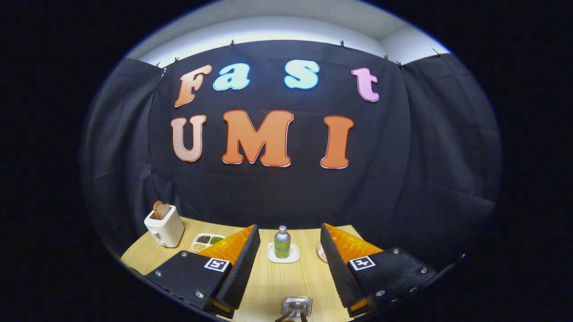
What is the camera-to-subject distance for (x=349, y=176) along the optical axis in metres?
0.71

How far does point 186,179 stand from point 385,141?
119.9 centimetres

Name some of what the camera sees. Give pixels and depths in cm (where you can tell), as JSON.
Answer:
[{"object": "white square coaster", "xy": [283, 258], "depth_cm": 47.6}, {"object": "white tray", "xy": [207, 242], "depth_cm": 51.3}, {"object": "cream-white toaster", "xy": [164, 228]}, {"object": "pale wood-grain table", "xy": [273, 280]}]

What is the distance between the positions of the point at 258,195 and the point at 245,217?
189 millimetres

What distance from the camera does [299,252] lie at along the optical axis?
51.4 cm

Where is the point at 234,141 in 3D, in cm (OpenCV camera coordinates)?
(-27.8, -14.2, 68.3)

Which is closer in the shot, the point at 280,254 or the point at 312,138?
the point at 280,254

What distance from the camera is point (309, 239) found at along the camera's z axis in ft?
2.02

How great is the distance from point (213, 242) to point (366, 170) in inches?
34.30

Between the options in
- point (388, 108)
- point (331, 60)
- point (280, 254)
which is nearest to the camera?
point (280, 254)

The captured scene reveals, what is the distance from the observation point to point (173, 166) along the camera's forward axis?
2.400 ft

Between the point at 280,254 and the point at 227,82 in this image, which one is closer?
the point at 280,254

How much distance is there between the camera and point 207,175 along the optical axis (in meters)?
0.73

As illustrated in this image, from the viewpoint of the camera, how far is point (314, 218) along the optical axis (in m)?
0.76

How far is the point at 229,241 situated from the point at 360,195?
782 millimetres

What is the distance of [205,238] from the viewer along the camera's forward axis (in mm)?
538

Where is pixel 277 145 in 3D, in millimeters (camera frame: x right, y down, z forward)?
(-61, -117, 680)

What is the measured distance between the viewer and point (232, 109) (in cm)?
65.0
